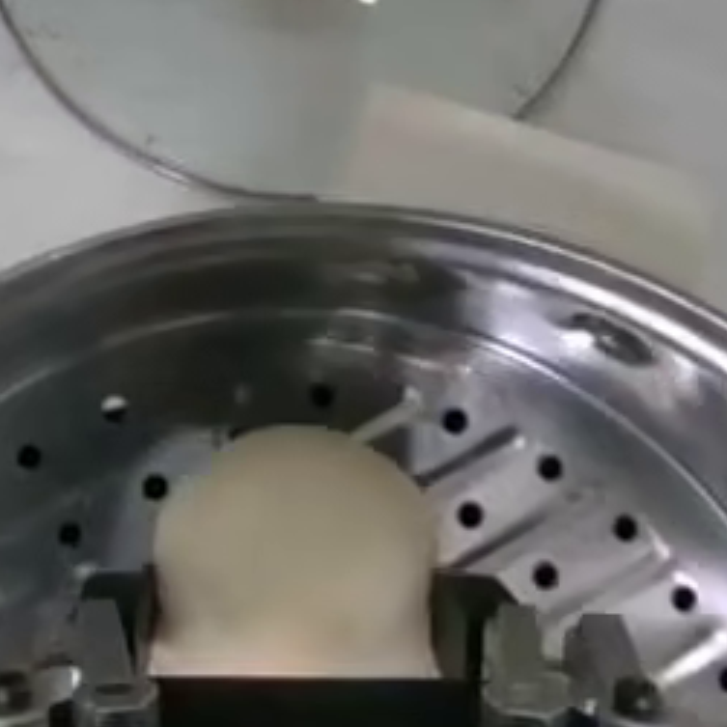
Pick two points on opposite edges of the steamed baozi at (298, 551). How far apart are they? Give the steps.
Physical size ~ 7.0 cm
Edges: (154, 551), (435, 551)
Size in the image = 435 - 154 = 281 px
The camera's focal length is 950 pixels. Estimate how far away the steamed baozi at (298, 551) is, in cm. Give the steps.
Depth = focal length * physical size / size in the image = 950 * 7.0 / 281 = 23.7 cm
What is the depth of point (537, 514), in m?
0.242
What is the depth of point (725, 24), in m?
0.419
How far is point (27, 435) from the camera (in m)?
0.242
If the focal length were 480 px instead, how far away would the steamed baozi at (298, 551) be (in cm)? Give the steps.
Depth = focal length * physical size / size in the image = 480 * 7.0 / 281 = 12.0 cm
